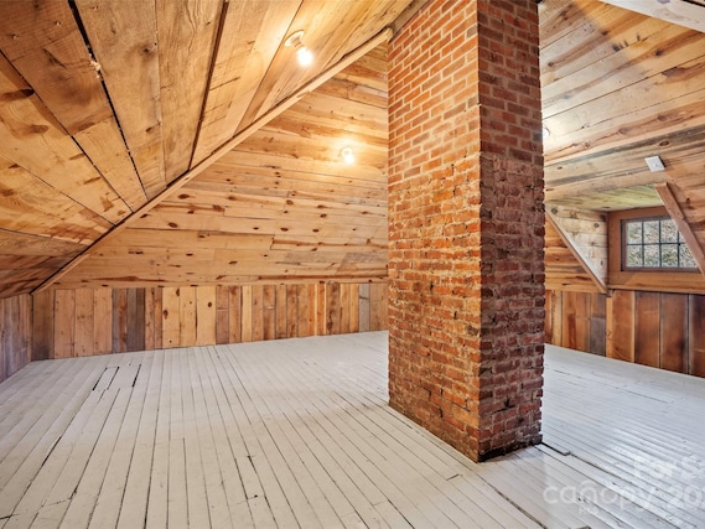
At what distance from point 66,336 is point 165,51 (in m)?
4.53

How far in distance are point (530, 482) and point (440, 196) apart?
156cm

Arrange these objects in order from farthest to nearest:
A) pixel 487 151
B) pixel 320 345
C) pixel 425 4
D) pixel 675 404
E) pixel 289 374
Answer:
pixel 320 345 → pixel 289 374 → pixel 675 404 → pixel 425 4 → pixel 487 151

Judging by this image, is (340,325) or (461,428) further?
(340,325)

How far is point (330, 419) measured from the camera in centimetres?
265

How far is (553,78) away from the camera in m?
2.62

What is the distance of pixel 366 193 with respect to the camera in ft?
14.2

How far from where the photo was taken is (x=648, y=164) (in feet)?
9.04

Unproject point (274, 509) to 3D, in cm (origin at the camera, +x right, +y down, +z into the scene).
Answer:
(-34, 108, 172)

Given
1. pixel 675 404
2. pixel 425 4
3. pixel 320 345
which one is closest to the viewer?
pixel 425 4

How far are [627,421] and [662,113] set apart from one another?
6.62ft

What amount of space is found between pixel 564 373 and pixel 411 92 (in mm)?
2979

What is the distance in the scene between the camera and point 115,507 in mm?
1769

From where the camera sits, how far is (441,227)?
2.26 meters

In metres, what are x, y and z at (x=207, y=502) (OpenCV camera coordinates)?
(-0.66, 1.08, 1.78)

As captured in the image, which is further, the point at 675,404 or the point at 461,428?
the point at 675,404

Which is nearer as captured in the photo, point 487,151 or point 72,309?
point 487,151

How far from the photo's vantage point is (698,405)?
283cm

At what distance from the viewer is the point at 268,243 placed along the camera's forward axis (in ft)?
15.2

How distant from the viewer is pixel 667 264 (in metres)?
3.95

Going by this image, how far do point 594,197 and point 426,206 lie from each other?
2297mm

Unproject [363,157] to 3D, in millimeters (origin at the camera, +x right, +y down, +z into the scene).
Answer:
(115, -1062, 3863)

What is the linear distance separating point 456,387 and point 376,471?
62cm
